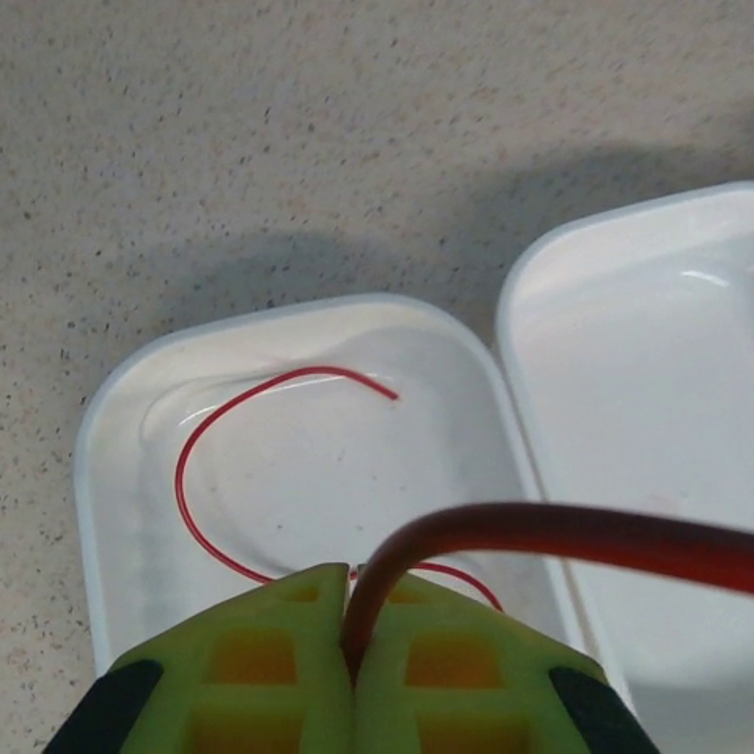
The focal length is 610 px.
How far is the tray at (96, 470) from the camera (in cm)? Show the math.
Real span ~ 16.2 cm
Edges: (81, 524), (494, 360)
Span in pixels = sqrt((494 - 81)**2 + (524 - 360)**2) = 444 px
Distance from the camera = focal length * real span / span in pixels = 610 * 16.2 / 444 = 22.3 cm
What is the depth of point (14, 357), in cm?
29.6
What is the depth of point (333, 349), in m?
0.27
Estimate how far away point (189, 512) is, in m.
0.28
